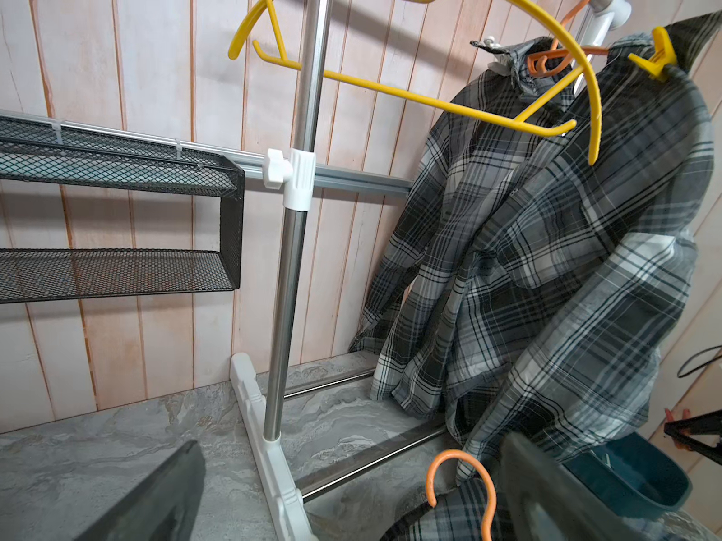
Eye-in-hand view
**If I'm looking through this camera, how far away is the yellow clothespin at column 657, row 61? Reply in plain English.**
Along the camera's viewing axis, the yellow clothespin at column 657, row 61 is 27.4 cm out.

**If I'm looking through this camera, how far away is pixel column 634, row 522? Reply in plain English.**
Along the camera's viewing axis, pixel column 634, row 522 is 46.8 cm out.

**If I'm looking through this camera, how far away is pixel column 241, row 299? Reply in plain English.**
Along the camera's viewing axis, pixel column 241, row 299 is 51.8 cm out.

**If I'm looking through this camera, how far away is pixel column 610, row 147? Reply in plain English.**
Along the camera's viewing axis, pixel column 610, row 147 is 31.3 cm out.

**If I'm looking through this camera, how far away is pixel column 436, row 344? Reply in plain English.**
Along the camera's viewing axis, pixel column 436, row 344 is 45.1 cm out.

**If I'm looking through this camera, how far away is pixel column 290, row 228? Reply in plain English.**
Along the camera's viewing axis, pixel column 290, row 228 is 28.9 cm out.

